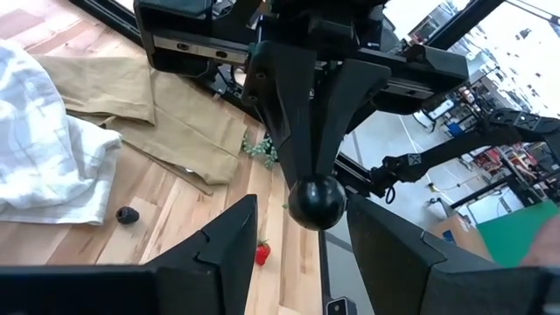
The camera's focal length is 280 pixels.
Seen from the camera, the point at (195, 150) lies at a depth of 53.6 centimeters.
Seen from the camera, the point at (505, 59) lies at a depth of 444.4 centimeters.
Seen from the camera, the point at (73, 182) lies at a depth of 35.0 centimeters.
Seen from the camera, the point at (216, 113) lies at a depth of 65.0 centimeters.
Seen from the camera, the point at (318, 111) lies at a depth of 15.6 centimeters.
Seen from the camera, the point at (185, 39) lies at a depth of 14.4 centimeters.
